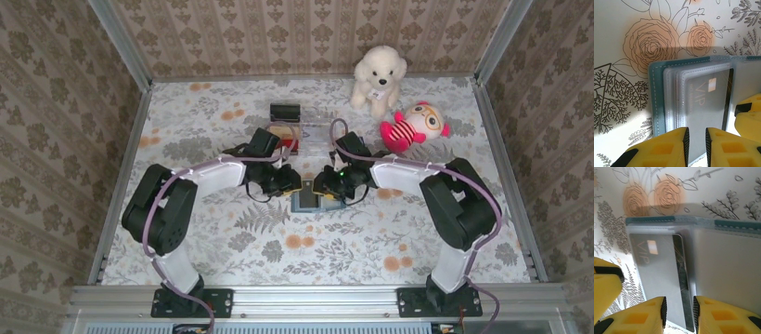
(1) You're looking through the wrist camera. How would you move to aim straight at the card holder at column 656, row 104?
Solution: Left: 3.1 cm / up: 1.4 cm
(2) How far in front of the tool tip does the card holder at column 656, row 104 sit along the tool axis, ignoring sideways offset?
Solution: 1.4 cm
